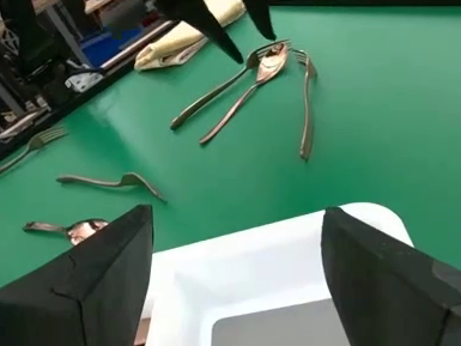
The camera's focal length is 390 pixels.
### If the arm picks up objects in order from the right of the image to the left, which does it grab first, the silverware @ (131, 178) or the utensil @ (274, 59)?
the utensil

### If the utensil @ (274, 59) were mistakenly moved to exactly where the silverware @ (131, 178) is, would it shift to the left or right?
left

